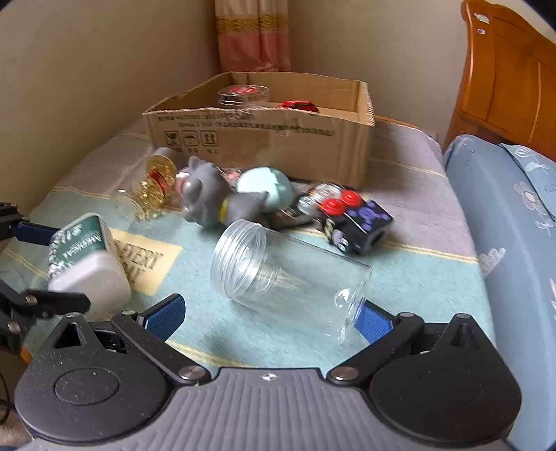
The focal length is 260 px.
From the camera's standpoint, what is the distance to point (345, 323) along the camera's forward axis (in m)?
0.119

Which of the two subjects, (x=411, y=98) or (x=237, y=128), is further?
(x=411, y=98)

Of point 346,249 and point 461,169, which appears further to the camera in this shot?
point 461,169

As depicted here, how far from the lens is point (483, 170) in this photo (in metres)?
0.540

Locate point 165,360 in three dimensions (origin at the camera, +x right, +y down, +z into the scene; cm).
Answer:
(-2.8, 3.3, 6.1)

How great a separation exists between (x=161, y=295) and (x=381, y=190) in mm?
244

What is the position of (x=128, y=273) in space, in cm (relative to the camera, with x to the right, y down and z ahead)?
(-11.9, 3.0, 19.6)

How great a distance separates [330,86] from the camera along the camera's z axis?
389 millimetres

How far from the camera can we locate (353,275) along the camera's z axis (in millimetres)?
125

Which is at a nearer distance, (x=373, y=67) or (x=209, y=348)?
(x=209, y=348)

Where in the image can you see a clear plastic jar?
[288,278]

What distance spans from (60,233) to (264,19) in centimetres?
78.3

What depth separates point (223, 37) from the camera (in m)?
0.631

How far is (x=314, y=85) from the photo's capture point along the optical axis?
39.6cm

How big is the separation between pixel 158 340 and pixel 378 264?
0.584 ft

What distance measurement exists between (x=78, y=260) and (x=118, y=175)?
194mm

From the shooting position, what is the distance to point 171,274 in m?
0.196

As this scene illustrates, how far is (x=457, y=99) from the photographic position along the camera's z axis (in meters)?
0.697
